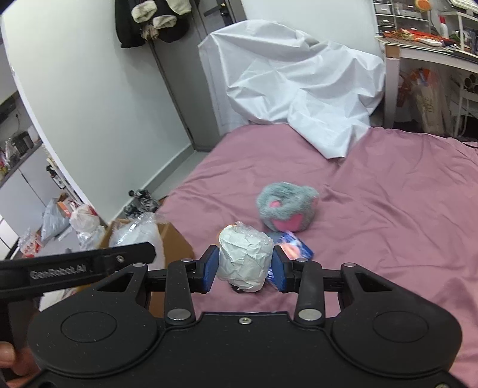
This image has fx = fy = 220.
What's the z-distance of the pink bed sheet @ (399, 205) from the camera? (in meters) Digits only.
0.305
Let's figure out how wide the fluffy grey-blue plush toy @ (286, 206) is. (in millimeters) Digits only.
93
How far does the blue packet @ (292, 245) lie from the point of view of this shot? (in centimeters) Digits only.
29.5
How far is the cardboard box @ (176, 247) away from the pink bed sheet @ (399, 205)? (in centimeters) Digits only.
36.4
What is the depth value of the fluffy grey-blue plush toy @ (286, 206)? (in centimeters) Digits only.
31.7
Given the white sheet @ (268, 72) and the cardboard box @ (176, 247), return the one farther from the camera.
white sheet
